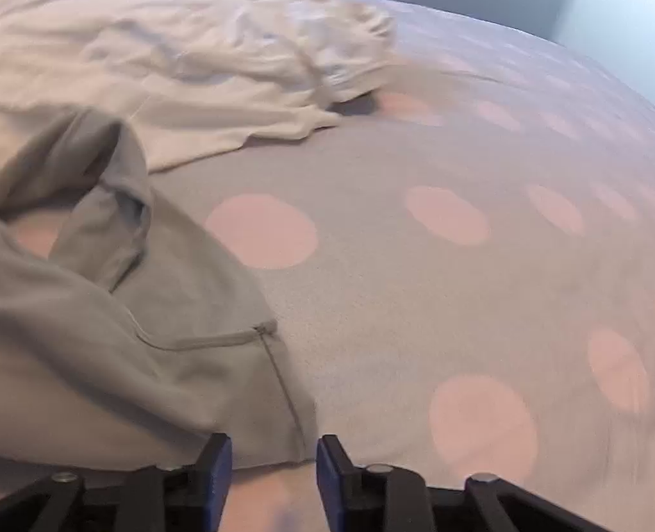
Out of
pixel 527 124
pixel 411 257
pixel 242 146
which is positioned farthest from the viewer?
pixel 527 124

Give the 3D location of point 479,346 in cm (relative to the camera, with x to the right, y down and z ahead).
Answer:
(9.5, 4.8, 28.7)

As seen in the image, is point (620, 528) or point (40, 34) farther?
point (40, 34)

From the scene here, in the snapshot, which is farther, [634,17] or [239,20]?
[634,17]

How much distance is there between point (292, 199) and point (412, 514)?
0.282 metres

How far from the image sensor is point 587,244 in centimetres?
41.5

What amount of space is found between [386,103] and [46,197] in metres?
0.351

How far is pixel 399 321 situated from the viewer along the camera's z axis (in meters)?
0.284

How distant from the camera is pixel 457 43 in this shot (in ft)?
2.637

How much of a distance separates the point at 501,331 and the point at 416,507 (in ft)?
0.805

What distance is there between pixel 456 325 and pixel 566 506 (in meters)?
0.131

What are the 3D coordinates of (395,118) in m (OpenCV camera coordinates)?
(0.070, -0.151, 0.474)

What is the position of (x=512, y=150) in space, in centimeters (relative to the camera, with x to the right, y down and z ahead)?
(20.9, -13.4, 50.5)

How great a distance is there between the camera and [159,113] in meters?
0.352

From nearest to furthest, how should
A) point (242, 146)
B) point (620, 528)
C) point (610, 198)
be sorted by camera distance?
1. point (620, 528)
2. point (242, 146)
3. point (610, 198)

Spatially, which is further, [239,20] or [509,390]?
[239,20]

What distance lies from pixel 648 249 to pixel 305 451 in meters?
0.466

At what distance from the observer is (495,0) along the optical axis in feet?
6.356

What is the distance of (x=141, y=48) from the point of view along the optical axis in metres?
0.363

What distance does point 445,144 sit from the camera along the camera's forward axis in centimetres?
46.3

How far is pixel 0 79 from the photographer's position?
0.315 meters

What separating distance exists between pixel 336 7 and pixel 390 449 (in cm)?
42.3

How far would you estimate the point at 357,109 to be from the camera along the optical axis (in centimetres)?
46.8
